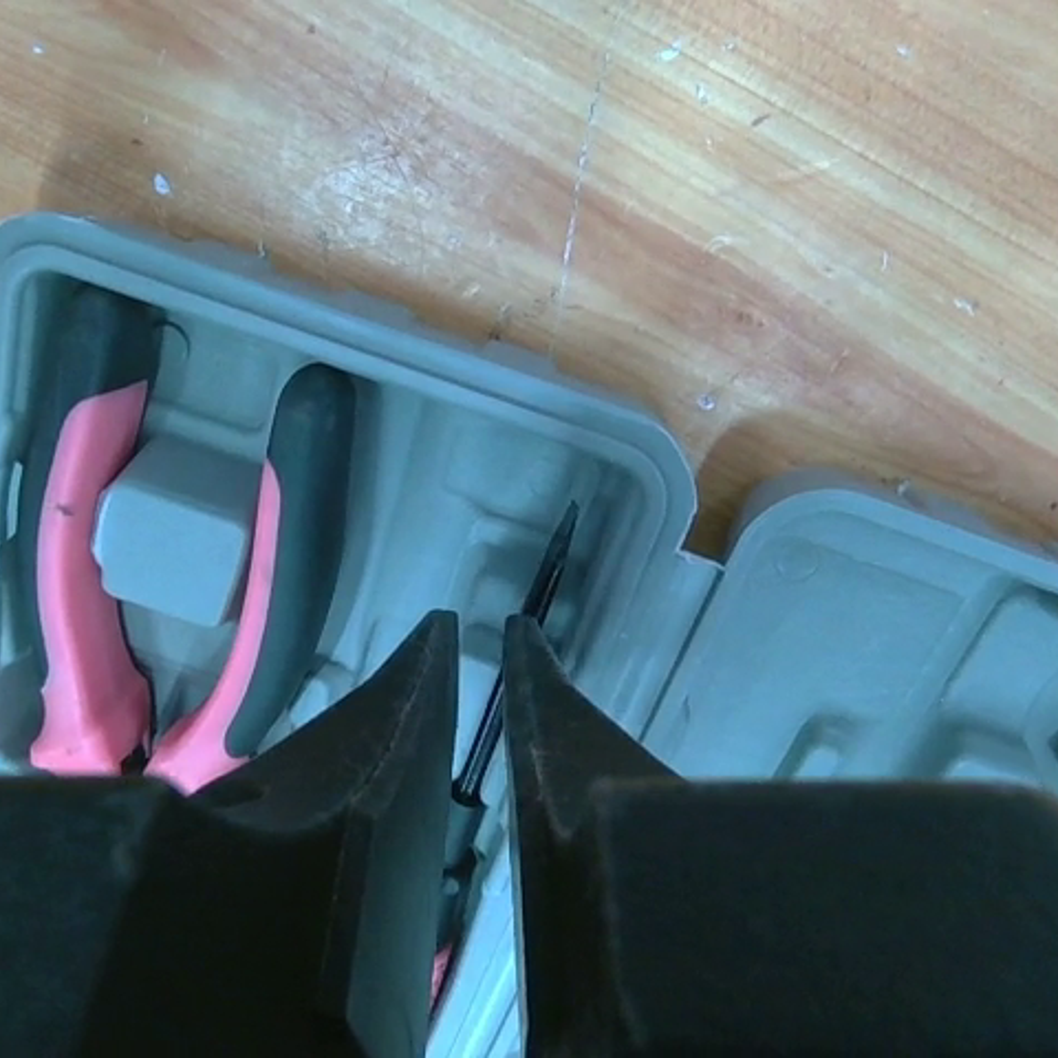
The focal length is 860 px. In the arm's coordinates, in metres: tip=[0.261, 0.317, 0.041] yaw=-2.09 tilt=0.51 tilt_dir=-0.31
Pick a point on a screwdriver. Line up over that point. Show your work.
Screwdriver: pixel (466, 814)
Going straight down, the gripper lands at: (489, 602)
Error right in the image ≈ -0.004 m
Error up in the image ≈ -0.045 m
Image right, in the arm's axes = (cos(yaw), sin(yaw)) = (cos(-2.09), sin(-2.09)) = (-0.496, -0.868)
Image up, in the arm's axes = (-sin(yaw), cos(yaw)) = (0.868, -0.496)
Move = error right × image right + error up × image up = -0.004 × (-0.496, -0.868) + (-0.045) × (0.868, -0.496) = (-0.037, 0.026) m
New position = tip + move = (0.261, 0.317) + (-0.037, 0.026) = (0.224, 0.343) m
Length of the move = √((-0.037)² + 0.026²) = 0.045 m
Lined up to begin with (within 0.02 m)? 0.045 ≥ 0.02, so no
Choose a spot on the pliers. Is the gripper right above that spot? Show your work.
Pliers: pixel (98, 710)
Going straight down, the gripper lands at: (489, 602)
Error right in the image ≈ -0.078 m
Error up in the image ≈ -0.025 m
Image right, in the arm's axes = (cos(yaw), sin(yaw)) = (cos(-2.09), sin(-2.09)) = (-0.496, -0.868)
Image up, in the arm's axes = (-sin(yaw), cos(yaw)) = (0.868, -0.496)
Move = error right × image right + error up × image up = -0.078 × (-0.496, -0.868) + (-0.025) × (0.868, -0.496) = (0.017, 0.080) m
New position = tip + move = (0.261, 0.317) + (0.017, 0.080) = (0.278, 0.397) m
Length of the move = √(0.017² + 0.080²) = 0.082 m
Lined up (within 0.02 m)? 0.082 ≥ 0.02, so no
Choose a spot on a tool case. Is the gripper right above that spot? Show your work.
Tool case: pixel (871, 638)
Going straight down, the gripper lands at: (489, 602)
Error right in the image ≈ 0.072 m
Error up in the image ≈ -0.006 m
Image right, in the arm's axes = (cos(yaw), sin(yaw)) = (cos(-2.09), sin(-2.09)) = (-0.496, -0.868)
Image up, in the arm's axes = (-sin(yaw), cos(yaw)) = (0.868, -0.496)
Move = error right × image right + error up × image up = 0.072 × (-0.496, -0.868) + (-0.006) × (0.868, -0.496) = (-0.041, -0.060) m
New position = tip + move = (0.261, 0.317) + (-0.041, -0.060) = (0.220, 0.257) m
Length of the move = √((-0.041)² + (-0.060)²) = 0.073 m
Lined up (within 0.02 m)? 0.073 ≥ 0.02, so no
